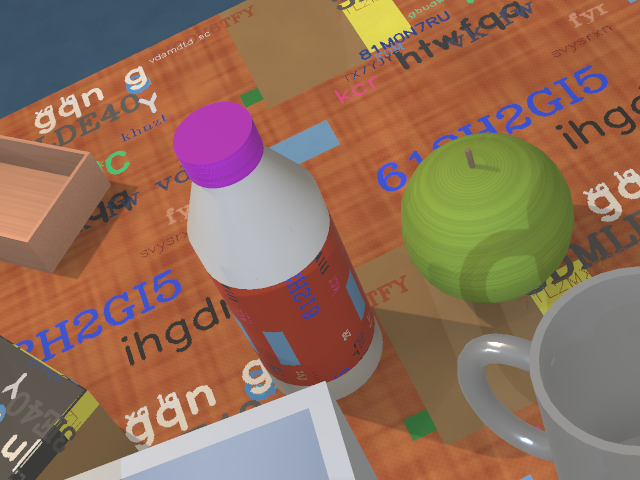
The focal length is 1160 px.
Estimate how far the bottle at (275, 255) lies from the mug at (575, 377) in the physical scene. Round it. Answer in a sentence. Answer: Measured in 3D, the distance from the mug at (575, 377) to the bottle at (275, 255) is 12 cm.
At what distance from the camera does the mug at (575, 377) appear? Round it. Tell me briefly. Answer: The mug at (575, 377) sits 40 cm from the camera.
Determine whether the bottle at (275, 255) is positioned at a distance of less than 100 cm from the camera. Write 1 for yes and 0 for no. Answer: 1
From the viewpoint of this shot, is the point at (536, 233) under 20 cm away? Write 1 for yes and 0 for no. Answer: 0
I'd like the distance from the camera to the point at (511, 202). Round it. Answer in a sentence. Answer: From the look of it, the point at (511, 202) is 46 cm from the camera.
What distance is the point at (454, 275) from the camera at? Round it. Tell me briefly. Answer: The point at (454, 275) is at a depth of 47 cm.
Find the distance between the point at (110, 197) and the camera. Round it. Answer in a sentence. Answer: In camera coordinates, the point at (110, 197) has a depth of 62 cm.
